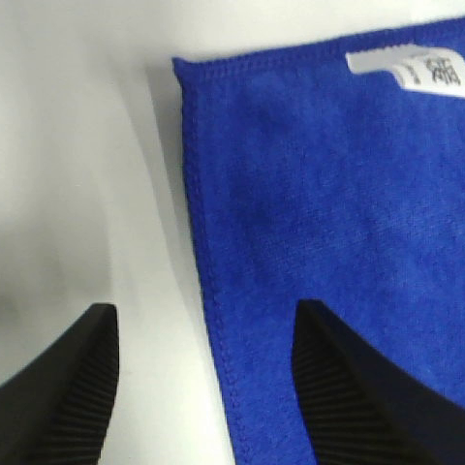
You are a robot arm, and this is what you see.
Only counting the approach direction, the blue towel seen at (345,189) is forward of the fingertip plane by 5 cm.
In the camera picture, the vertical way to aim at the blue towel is up.
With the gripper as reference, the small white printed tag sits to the right.
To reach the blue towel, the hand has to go right.
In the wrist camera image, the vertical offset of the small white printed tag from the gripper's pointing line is 6 cm up.
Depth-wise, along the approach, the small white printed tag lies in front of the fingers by 6 cm.
